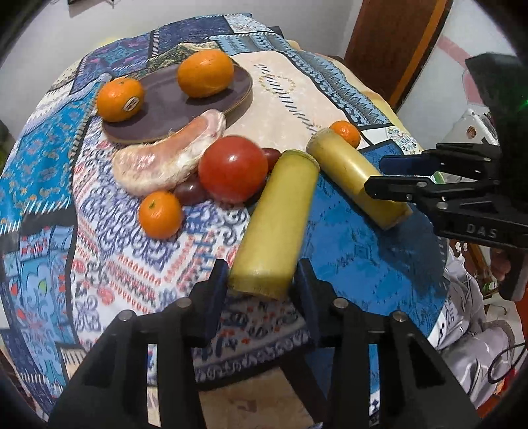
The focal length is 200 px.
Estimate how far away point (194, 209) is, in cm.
14.9
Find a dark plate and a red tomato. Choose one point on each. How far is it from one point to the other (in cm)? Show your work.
Dark plate: pixel (164, 109), depth ≈ 19.6 cm
Red tomato: pixel (232, 168), depth ≈ 12.3 cm
Gap across the image ≈ 13.6 cm
Depth gap = 19.6 − 12.3 = 7.3 cm
Total distance = √(gap across the image² + depth gap²) = √(13.6² + 7.3²) = 15.4 cm
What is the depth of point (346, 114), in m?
0.23
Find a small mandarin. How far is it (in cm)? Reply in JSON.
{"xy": [160, 214], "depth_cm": 12.2}
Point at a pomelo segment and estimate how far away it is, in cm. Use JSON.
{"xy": [164, 164], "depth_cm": 13.8}
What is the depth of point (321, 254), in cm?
14.0
